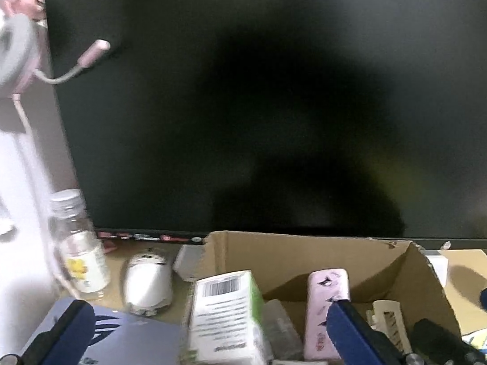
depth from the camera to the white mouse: 32.7 cm
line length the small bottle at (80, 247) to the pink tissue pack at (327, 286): 27.9 cm
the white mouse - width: 6.0 cm
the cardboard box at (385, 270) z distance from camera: 27.0 cm
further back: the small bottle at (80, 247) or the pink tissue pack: the small bottle
